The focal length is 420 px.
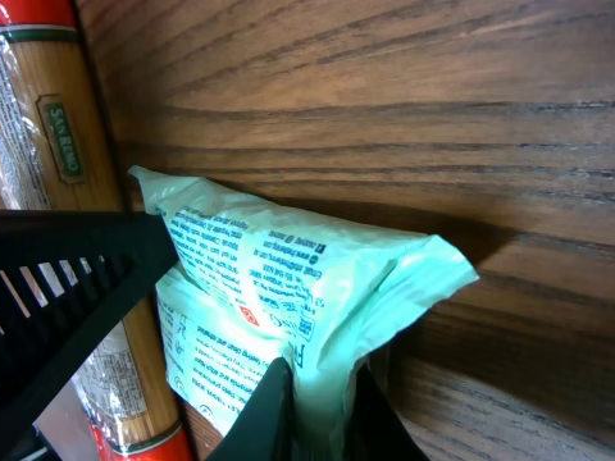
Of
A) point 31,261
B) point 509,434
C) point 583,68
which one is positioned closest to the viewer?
point 583,68

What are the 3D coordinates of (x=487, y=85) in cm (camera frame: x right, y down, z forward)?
(3.1, -2.5, 7.0)

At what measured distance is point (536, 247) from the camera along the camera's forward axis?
0.236 ft

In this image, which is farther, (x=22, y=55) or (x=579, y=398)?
(x=22, y=55)

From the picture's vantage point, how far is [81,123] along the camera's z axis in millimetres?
163

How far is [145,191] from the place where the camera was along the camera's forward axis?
14.6 cm

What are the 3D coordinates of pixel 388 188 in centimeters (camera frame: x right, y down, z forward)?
(1.8, -0.9, 9.0)

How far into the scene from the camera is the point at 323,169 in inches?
3.97

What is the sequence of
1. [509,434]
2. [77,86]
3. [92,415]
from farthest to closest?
1. [92,415]
2. [77,86]
3. [509,434]

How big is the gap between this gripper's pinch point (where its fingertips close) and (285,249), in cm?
3.2

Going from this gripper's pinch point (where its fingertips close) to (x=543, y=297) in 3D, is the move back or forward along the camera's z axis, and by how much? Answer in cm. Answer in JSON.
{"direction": "back", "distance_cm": 2.1}

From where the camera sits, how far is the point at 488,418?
0.294 ft

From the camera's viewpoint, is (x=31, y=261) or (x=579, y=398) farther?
(x=31, y=261)

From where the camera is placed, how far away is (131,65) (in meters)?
0.148

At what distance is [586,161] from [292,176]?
0.066 meters

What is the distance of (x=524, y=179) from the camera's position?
0.230ft

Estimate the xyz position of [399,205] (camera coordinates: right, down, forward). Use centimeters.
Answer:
(2.0, -0.5, 8.9)

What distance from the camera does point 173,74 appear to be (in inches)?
5.19

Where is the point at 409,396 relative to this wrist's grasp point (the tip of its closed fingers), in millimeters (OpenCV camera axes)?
(22, 7, 9)

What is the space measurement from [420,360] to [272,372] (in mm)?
36

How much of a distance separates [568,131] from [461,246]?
0.093 feet

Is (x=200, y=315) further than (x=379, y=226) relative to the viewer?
Yes

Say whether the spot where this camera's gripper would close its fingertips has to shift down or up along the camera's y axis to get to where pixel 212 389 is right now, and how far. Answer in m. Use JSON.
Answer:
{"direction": "down", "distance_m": 0.019}

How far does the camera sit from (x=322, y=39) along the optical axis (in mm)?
90

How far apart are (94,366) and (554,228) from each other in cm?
19.1

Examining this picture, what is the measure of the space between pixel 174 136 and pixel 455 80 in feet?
0.323

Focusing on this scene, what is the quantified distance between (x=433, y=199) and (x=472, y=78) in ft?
0.078
